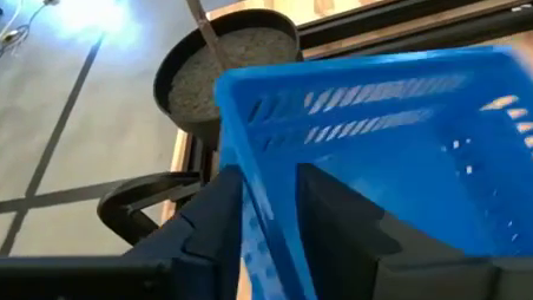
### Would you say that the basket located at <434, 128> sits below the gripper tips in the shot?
No.

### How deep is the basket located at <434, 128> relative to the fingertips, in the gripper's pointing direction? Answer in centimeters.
Roughly 10.8 centimeters.

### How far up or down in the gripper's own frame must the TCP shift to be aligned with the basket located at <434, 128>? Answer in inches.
Move 1.1 inches down.

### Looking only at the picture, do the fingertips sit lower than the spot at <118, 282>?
No.

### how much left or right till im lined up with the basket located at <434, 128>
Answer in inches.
Something like 4.2 inches right.

